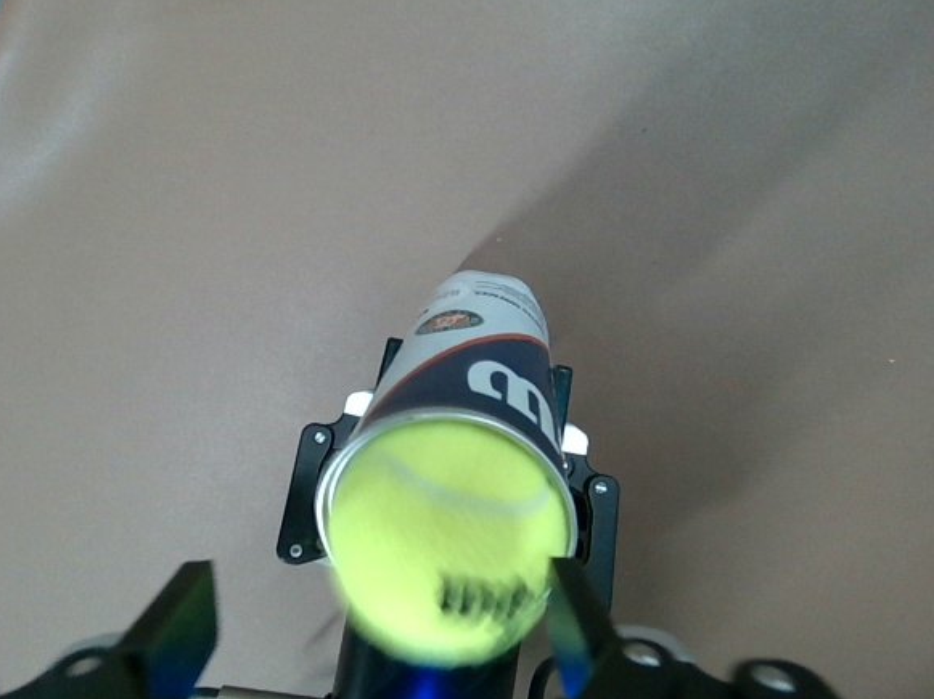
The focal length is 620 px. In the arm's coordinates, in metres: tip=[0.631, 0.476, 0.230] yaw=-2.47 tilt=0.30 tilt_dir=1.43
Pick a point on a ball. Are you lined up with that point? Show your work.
Ball: at (446, 515)
Where the gripper would land: (382, 574)
Gap right in the image ≈ 0.017 m
Gap up in the image ≈ 0.022 m
Image right, in the arm's axes = (cos(yaw), sin(yaw)) = (cos(-2.47), sin(-2.47)) = (-0.783, -0.622)
Image up, in the arm's axes = (-sin(yaw), cos(yaw)) = (0.622, -0.783)
Move = gap right × image right + gap up × image up = 0.017 × (-0.783, -0.622) + 0.022 × (0.622, -0.783) = (0.000, -0.028) m
New position = tip + move = (0.631, 0.476) + (0.000, -0.028) = (0.631, 0.448) m
Length of the move = √(0.000² + (-0.028)²) = 0.028 m
Lined up (within 0.02 m)? 0.028 ≥ 0.02, so no
